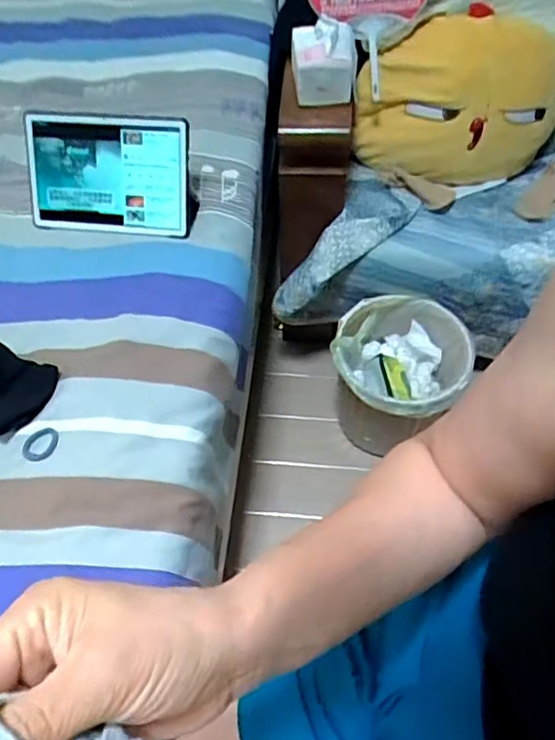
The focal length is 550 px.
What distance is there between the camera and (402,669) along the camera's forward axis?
39.6cm

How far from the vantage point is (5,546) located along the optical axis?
56.7cm

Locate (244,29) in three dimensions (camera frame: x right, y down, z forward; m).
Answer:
(-0.071, -0.724, 1.187)

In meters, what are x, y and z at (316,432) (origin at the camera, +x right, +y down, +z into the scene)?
(0.090, 0.144, 1.266)

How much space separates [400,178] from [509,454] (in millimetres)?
955

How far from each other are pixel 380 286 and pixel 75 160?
0.583m

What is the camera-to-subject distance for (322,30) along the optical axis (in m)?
0.891

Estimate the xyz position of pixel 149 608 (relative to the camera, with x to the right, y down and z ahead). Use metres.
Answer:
(-0.048, 0.090, 0.208)

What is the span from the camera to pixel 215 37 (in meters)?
1.215

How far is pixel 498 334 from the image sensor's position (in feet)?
3.787

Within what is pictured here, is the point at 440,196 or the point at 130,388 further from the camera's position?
the point at 440,196

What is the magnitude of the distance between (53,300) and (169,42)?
0.754 meters

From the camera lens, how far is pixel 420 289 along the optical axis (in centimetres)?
108.2

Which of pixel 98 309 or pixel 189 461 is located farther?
pixel 98 309

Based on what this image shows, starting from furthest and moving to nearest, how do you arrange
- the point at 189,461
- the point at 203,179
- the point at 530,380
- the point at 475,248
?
the point at 475,248 > the point at 203,179 > the point at 189,461 > the point at 530,380

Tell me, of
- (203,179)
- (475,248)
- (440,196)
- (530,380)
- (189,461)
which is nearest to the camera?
(530,380)

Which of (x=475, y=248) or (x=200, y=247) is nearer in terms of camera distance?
(x=200, y=247)

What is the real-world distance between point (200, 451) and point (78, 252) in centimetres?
38.7

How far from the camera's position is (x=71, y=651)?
19.1 centimetres

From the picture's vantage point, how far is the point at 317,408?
1288 mm

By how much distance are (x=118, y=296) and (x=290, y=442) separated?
0.579 metres

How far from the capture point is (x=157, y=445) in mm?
641

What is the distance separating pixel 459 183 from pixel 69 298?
2.646 ft
